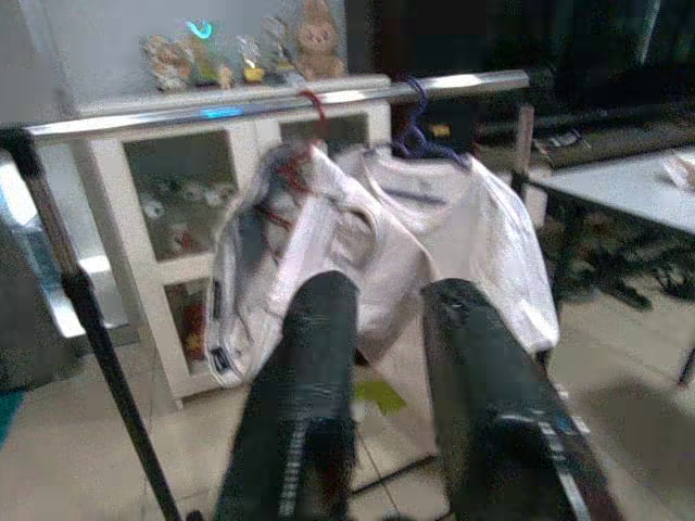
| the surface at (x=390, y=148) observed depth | 26.3 in |
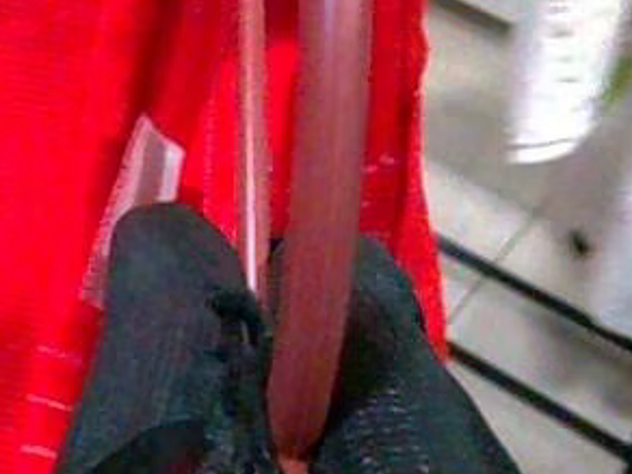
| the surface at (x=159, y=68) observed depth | 5.1 in |
